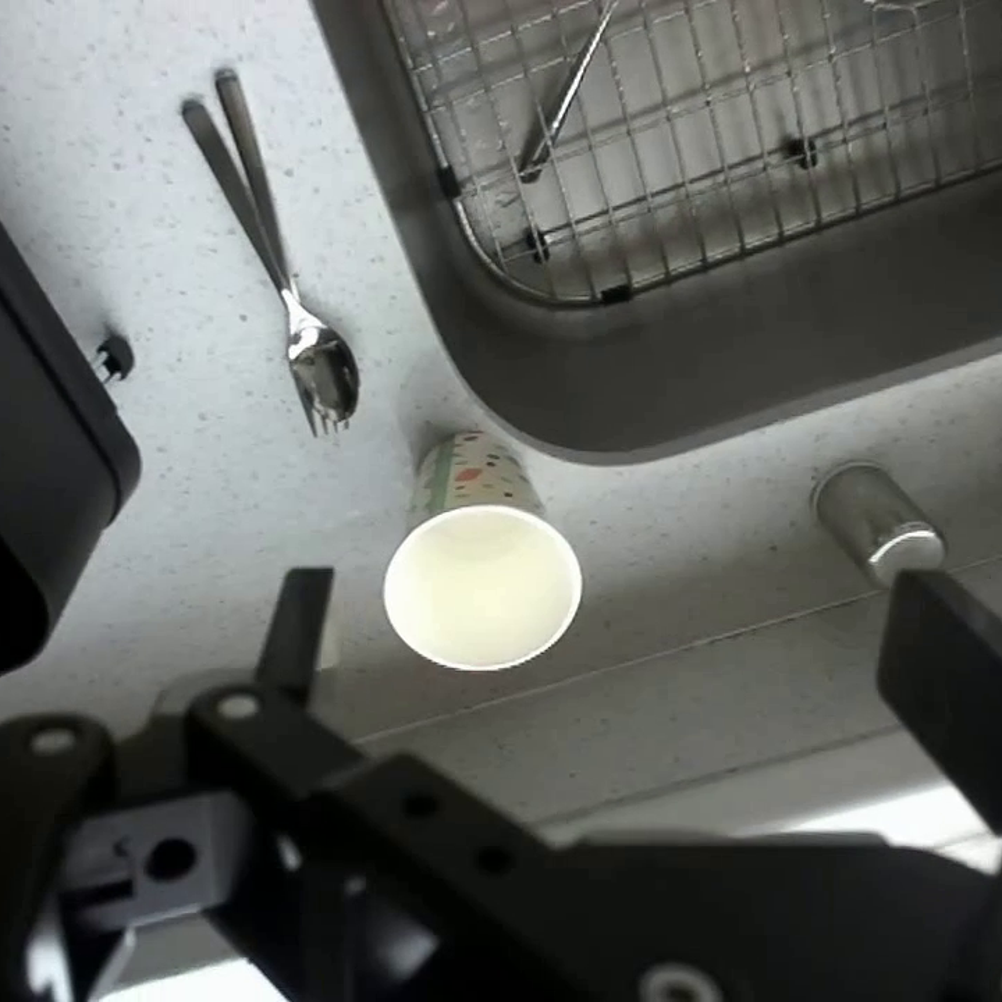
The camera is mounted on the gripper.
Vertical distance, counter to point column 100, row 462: 9 cm
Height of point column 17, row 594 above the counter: 19 cm
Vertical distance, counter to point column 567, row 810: 10 cm
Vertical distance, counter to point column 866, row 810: 17 cm
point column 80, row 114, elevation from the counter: 0 cm
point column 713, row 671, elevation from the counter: 3 cm
